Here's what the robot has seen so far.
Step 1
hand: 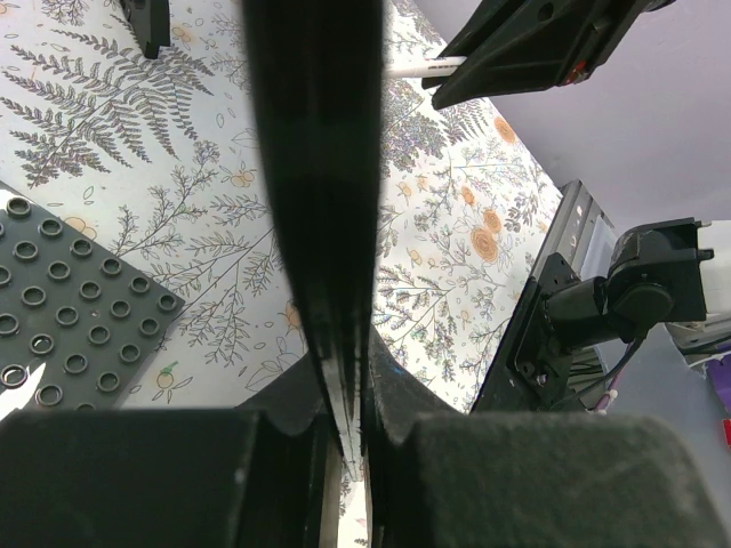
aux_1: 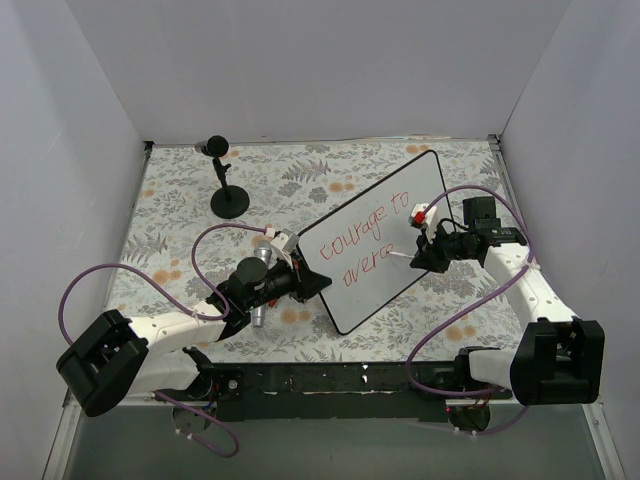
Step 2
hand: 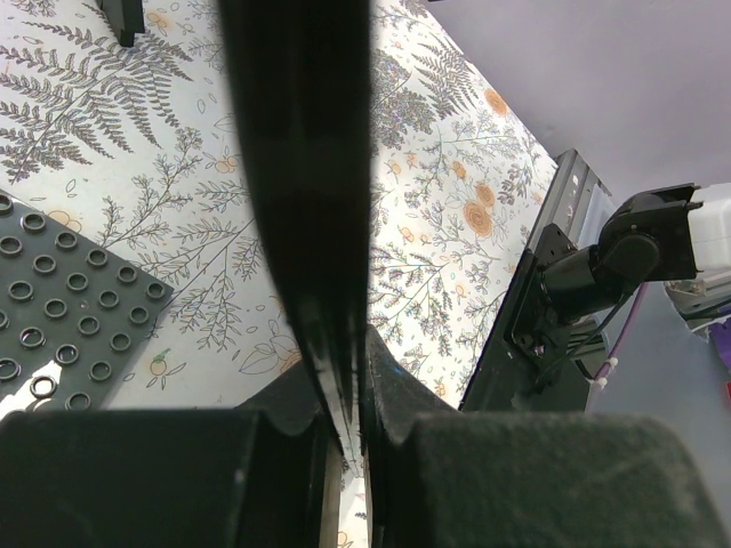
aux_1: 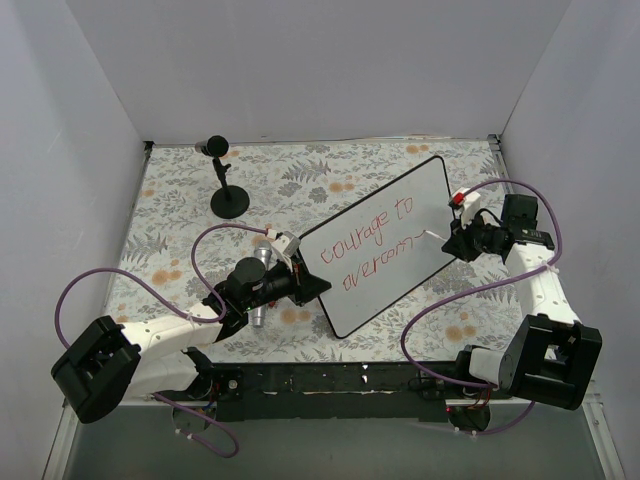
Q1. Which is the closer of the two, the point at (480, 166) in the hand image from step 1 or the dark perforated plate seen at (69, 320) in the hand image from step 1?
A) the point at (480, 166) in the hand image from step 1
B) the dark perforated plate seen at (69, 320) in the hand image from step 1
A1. B) the dark perforated plate seen at (69, 320) in the hand image from step 1

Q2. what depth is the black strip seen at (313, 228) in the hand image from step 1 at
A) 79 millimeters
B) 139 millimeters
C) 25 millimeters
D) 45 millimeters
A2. D) 45 millimeters

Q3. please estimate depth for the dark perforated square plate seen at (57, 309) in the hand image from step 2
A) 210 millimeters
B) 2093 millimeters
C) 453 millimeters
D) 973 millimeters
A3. A) 210 millimeters

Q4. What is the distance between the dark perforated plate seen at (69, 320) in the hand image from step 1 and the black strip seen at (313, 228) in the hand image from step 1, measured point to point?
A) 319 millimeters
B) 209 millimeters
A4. B) 209 millimeters

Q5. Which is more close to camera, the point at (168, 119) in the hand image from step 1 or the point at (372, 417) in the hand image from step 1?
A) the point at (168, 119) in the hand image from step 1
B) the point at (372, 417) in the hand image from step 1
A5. B) the point at (372, 417) in the hand image from step 1

